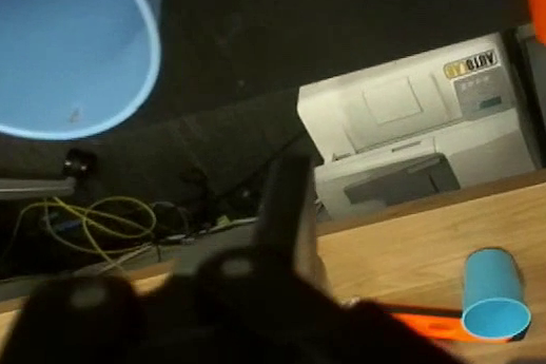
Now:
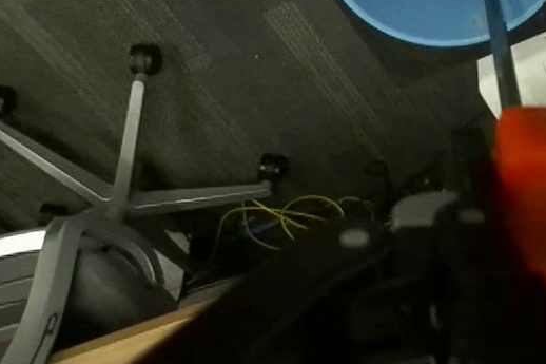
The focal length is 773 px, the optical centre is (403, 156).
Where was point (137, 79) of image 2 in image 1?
out of view
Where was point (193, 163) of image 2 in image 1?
out of view
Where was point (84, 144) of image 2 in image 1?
out of view
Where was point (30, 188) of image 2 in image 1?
out of view
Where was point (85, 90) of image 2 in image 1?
out of view
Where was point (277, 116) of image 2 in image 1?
hidden
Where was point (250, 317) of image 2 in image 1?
on the gripper
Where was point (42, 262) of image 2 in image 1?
out of view
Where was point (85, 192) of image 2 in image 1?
out of view
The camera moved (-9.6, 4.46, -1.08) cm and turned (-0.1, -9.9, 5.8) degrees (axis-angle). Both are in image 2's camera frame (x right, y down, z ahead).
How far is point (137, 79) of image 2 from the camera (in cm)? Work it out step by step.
Match in image 1: out of view, so can't triangulate
Depth ≈ 155.2 cm
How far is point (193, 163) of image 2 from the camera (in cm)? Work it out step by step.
Match in image 1: out of view, so can't triangulate
Depth ≈ 175.6 cm
